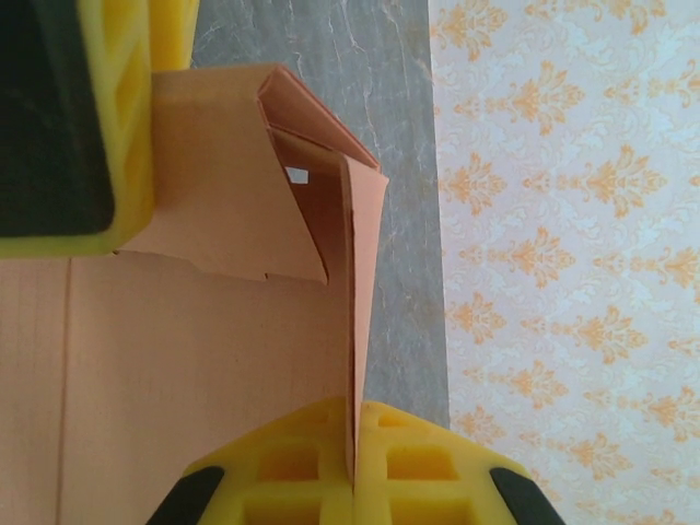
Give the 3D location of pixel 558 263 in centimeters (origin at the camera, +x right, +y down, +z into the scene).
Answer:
(19.3, 0.4, 40.2)

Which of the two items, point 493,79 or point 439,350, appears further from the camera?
point 439,350

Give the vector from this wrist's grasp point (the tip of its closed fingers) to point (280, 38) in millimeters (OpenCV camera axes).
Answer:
(-39, -149, 126)

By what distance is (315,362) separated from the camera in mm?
98

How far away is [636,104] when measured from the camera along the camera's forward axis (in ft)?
1.097

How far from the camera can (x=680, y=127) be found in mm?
325

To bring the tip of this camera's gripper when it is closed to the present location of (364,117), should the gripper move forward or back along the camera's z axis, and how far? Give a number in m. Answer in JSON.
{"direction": "forward", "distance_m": 0.205}

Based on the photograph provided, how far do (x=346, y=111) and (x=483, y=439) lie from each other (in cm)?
42.1

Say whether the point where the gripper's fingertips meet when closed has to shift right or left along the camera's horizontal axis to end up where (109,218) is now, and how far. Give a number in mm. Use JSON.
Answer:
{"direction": "left", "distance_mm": 28}

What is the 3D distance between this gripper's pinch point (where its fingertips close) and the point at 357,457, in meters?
0.028

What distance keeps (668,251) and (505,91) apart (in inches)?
7.60

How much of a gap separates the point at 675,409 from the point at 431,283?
0.250 m

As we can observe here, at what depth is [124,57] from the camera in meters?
0.044

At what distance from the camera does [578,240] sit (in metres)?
0.387

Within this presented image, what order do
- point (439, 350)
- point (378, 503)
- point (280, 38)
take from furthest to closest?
point (439, 350) > point (280, 38) > point (378, 503)

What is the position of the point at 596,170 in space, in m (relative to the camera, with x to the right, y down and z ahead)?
(0.206, -0.076, 0.362)

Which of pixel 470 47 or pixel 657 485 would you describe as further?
pixel 657 485

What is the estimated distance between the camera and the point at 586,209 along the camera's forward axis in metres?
0.375

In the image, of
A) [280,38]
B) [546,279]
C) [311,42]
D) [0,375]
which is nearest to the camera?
[0,375]

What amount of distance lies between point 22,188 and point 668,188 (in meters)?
0.418

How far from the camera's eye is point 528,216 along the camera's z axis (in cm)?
40.1

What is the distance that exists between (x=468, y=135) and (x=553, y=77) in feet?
0.276

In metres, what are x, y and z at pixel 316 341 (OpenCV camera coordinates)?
(-0.009, 0.019, 0.097)

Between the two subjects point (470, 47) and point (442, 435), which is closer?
point (442, 435)

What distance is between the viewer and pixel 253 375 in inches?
4.11

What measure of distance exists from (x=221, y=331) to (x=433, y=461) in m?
0.058

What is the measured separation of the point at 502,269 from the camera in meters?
0.430
